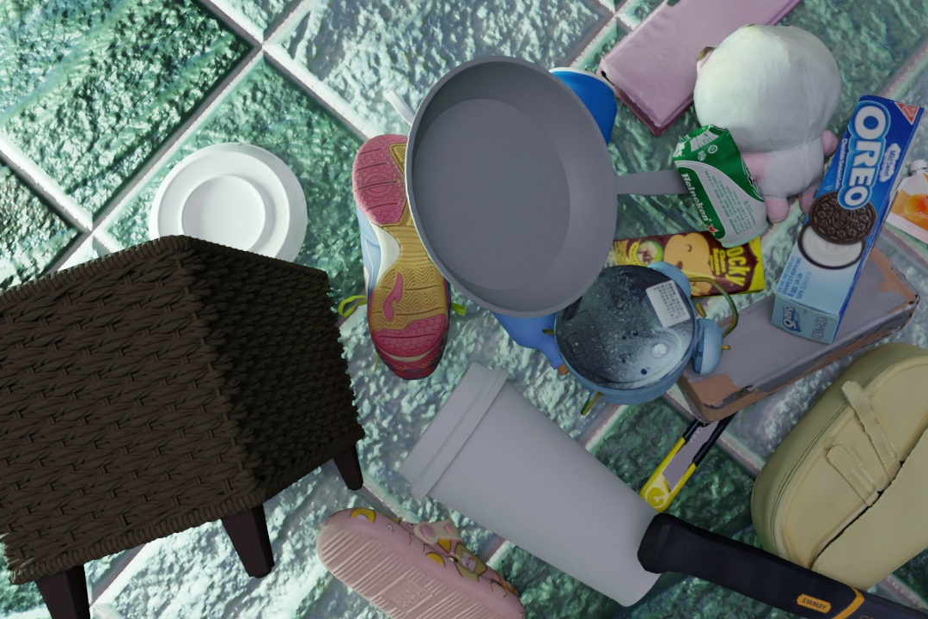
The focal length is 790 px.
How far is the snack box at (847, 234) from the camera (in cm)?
68.4
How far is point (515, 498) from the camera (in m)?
0.608
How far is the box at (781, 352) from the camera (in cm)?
69.8
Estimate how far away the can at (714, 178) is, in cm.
68.4
